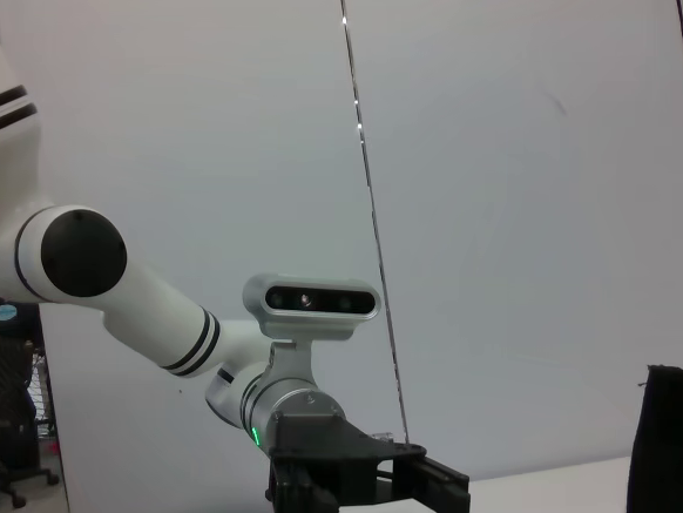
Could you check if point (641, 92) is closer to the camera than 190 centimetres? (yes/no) yes
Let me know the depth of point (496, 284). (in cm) 84 centimetres
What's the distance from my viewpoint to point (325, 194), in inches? 32 inches
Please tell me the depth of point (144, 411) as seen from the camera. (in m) 0.82 metres
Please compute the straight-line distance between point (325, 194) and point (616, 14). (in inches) 16 inches
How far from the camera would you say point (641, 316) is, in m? 0.84 metres
